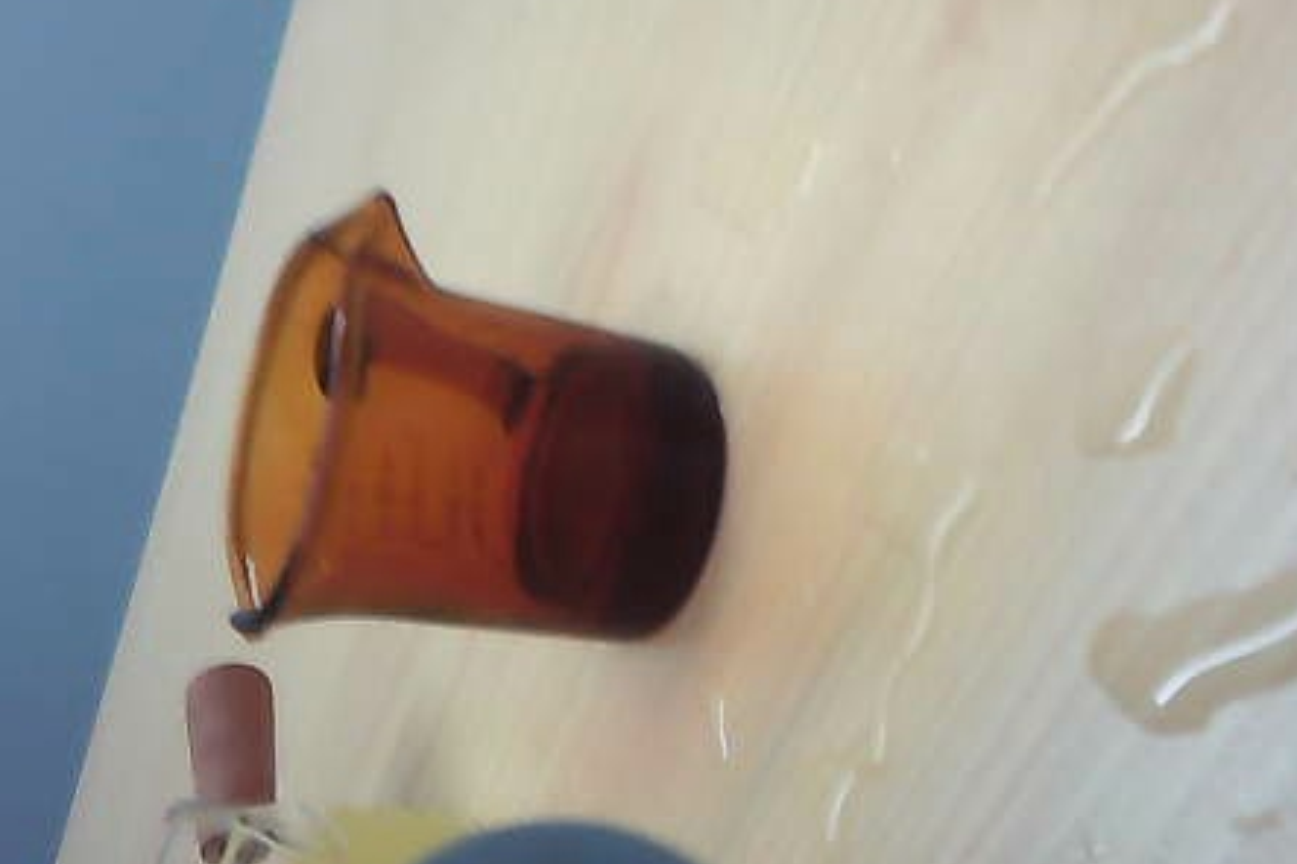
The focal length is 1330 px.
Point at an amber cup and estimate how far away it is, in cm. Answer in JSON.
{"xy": [449, 458], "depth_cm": 18.1}
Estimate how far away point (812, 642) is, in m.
0.176
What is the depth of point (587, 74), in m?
0.277
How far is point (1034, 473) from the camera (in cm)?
14.6
